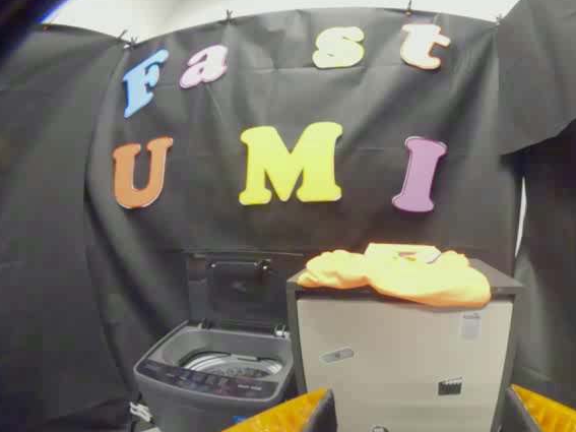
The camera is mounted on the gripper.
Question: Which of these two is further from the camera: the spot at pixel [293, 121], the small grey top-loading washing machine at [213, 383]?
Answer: spot at pixel [293, 121]

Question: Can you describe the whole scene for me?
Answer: A small grey top-loading washing machine with its lid open stands beside a pale-fronted cabinet with dark edges, and a bundle of orange cloth lies on top of the cabinet. Behind them hangs a black curtain decorated with large colourful letters reading "Fast UMI". Parts of an orange and black gripper show at the bottom edge.

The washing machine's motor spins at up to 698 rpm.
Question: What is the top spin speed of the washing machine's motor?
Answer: The washing machine's motor spins at up to 698 rpm.

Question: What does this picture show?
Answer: It shows an open grey washing machine next to a cabinet topped with orange fabric, in front of a black backdrop with colourful letters.

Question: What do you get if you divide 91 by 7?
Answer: Dividing 91 by 7 gives 13.

